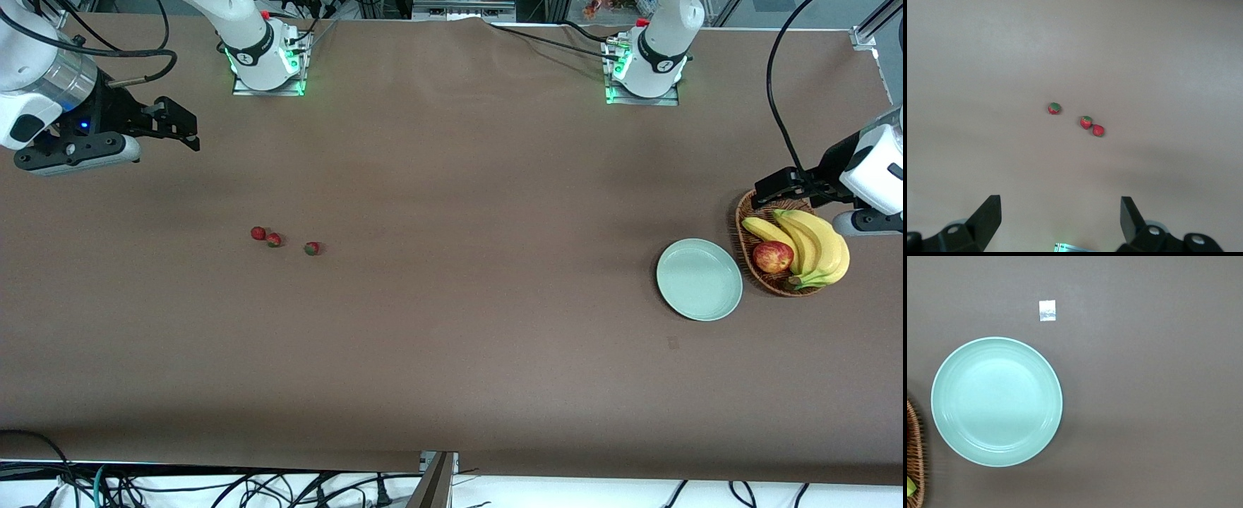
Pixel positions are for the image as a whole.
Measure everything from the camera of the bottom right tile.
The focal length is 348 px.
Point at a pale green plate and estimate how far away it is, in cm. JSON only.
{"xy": [995, 401], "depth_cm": 53.9}
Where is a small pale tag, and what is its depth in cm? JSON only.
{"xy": [1047, 310], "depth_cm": 52.3}
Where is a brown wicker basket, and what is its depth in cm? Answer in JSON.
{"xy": [908, 507], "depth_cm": 54.9}
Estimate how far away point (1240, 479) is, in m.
0.580
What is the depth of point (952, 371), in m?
0.522
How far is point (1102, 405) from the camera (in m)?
0.551
